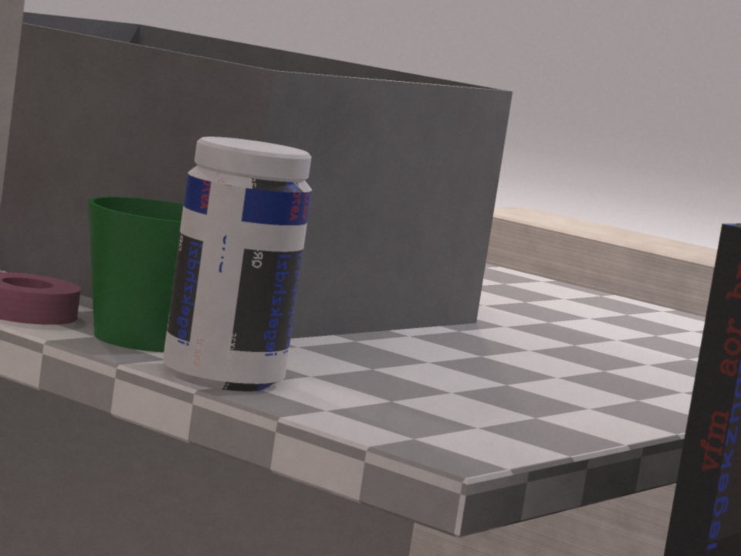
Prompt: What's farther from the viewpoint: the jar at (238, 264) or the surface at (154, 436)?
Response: The surface at (154, 436) is further.

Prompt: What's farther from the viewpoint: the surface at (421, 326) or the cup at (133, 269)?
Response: The surface at (421, 326) is further.

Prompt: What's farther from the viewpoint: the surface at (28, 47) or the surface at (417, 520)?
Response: The surface at (28, 47) is further.

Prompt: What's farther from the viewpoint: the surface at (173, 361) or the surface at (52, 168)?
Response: The surface at (52, 168) is further.

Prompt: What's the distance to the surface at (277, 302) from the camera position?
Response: Approximately 41.1 in.

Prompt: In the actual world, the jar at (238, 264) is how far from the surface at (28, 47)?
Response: Close to 13.4 in.

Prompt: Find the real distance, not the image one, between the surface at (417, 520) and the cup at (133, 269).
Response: I'd say 10.1 in.

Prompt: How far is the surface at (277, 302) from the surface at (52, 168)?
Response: Somewhere around 11.8 in.

